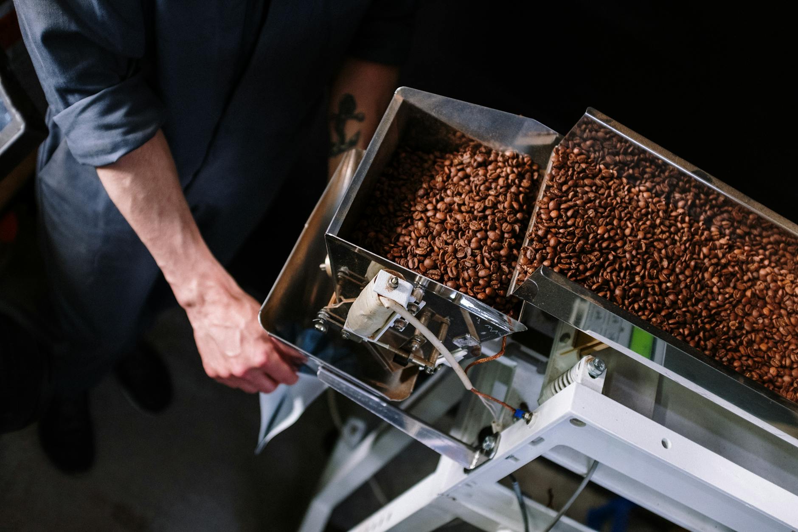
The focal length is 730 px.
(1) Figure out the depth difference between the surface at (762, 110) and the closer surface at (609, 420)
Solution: 14.8 inches
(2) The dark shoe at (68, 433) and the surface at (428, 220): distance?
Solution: 44.4 inches
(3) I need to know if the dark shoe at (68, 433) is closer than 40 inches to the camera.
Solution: No
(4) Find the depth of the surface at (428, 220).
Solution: 39.9 inches
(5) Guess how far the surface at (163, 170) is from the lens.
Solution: 45.3 inches
